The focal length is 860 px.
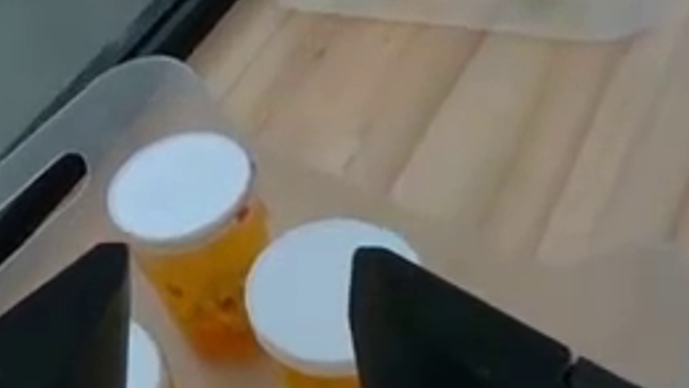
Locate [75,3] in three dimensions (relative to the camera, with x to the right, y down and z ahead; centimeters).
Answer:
(-70.4, -49.9, 214.1)

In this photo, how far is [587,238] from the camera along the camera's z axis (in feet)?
1.032

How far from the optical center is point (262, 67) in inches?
15.92

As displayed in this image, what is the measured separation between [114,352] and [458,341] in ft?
0.114

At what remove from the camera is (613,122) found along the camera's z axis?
34.7 centimetres

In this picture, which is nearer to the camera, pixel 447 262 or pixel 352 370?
pixel 352 370

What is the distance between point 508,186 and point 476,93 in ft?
0.174

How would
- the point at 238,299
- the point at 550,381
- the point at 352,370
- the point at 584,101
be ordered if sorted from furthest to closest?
the point at 584,101, the point at 238,299, the point at 352,370, the point at 550,381

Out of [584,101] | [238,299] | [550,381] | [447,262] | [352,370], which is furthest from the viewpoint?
[584,101]

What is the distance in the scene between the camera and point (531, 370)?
77 millimetres

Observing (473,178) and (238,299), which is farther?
(473,178)

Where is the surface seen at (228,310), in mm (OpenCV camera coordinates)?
(-39, 38, 282)

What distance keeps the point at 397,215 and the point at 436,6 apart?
0.113m

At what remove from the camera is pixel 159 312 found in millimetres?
312

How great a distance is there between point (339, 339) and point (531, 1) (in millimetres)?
211

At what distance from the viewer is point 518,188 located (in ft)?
1.093

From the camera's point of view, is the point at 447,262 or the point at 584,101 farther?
the point at 584,101

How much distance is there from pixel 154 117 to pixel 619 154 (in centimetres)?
17.1

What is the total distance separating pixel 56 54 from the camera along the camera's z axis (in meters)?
1.986

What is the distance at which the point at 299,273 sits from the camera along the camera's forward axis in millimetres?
235

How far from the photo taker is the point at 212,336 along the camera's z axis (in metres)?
0.291

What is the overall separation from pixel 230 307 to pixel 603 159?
15.0 centimetres

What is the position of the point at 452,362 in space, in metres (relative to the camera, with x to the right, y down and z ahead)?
(0.009, 0.015, 0.080)
